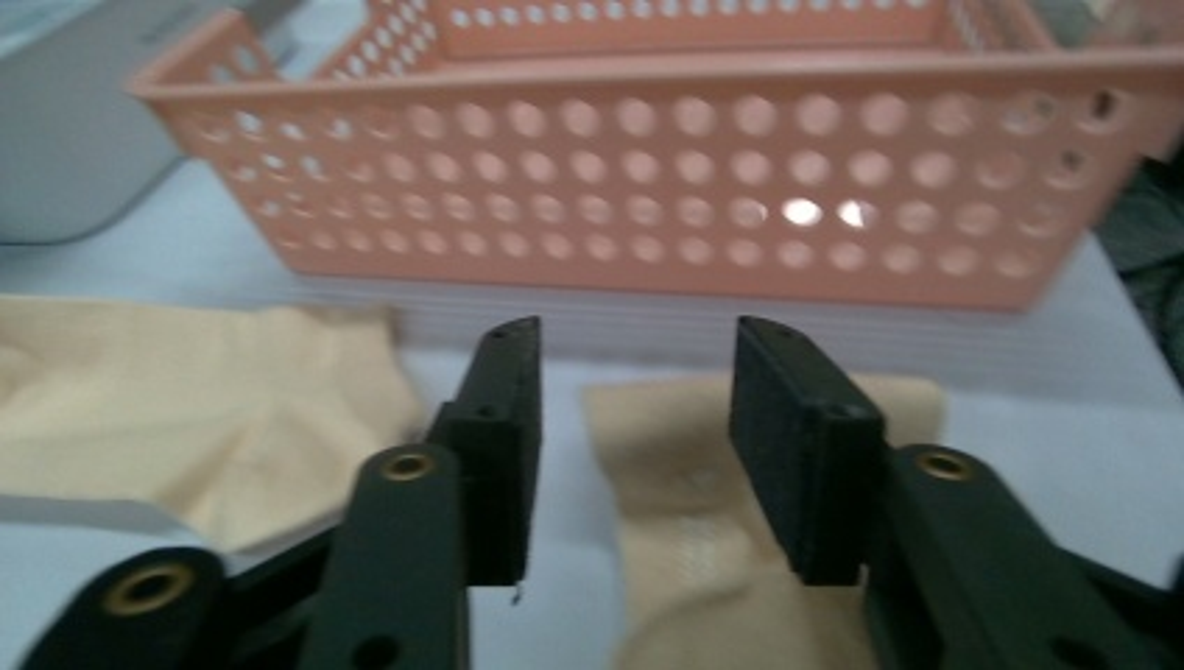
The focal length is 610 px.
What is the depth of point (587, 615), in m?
0.145
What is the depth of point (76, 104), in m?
0.264
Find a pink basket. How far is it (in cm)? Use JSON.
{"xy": [816, 149], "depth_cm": 15.4}
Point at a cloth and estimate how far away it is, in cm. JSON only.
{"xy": [210, 414], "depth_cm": 20.3}
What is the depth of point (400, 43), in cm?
31.6
